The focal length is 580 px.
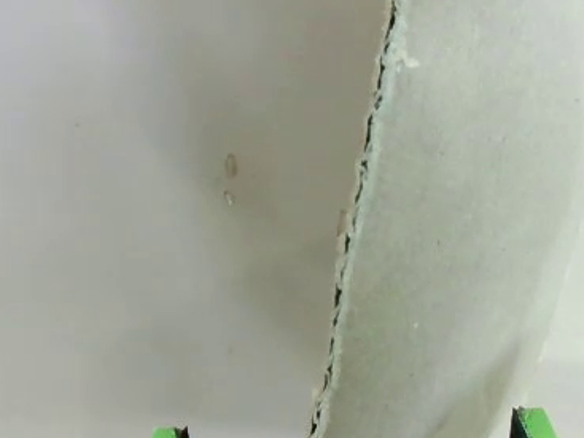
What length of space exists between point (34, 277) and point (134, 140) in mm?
86

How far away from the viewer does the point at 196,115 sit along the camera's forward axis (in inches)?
9.82

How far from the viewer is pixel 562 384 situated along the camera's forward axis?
294 mm

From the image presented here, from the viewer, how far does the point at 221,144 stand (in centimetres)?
25.3

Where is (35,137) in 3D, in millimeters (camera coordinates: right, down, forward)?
(-118, -39, 248)

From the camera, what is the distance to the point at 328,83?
0.248 meters

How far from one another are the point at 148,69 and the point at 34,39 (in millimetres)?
57

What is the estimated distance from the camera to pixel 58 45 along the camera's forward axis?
0.237m

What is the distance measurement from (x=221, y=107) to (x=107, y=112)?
0.169ft

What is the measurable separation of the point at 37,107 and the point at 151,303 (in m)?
0.108

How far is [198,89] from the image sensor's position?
246 millimetres

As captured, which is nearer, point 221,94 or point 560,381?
point 221,94

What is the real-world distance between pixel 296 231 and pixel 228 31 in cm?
9.5

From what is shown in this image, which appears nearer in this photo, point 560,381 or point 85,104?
point 85,104

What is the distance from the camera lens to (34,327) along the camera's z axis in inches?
10.73

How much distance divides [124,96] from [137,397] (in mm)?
153

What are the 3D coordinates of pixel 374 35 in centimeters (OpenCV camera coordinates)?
(3.6, -8.0, 24.3)

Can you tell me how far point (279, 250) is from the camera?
26.8 centimetres

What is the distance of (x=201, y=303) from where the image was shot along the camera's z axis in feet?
0.895

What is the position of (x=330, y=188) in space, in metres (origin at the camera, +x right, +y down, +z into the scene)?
(0.017, -0.014, 0.261)
